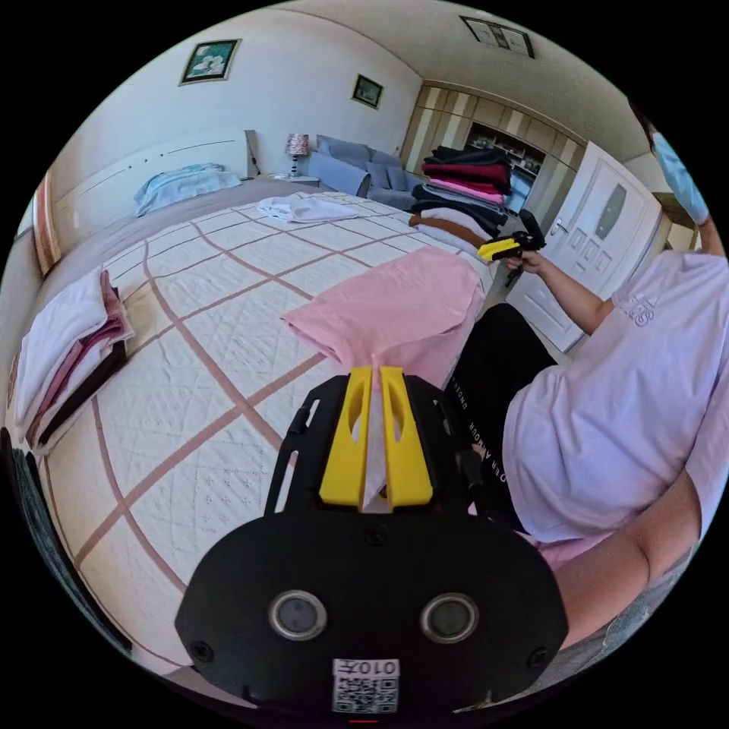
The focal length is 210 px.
Of the spot at pixel [203, 301] and the spot at pixel [362, 205], the one with the larger depth is the spot at pixel [362, 205].
Along the camera's viewing axis, the spot at pixel [206, 347] is 21.8 centimeters out.
Looking through the camera, the spot at pixel [468, 254] is about 67.6 centimeters away.
From where the picture was taken, the spot at pixel [525, 503] is about 24.0 centimeters away.
Seen from the camera, the spot at pixel [373, 320] lies at a depth of 30.9 centimeters.
The camera sees the spot at pixel [193, 432] at a depth of 16.0 centimeters.
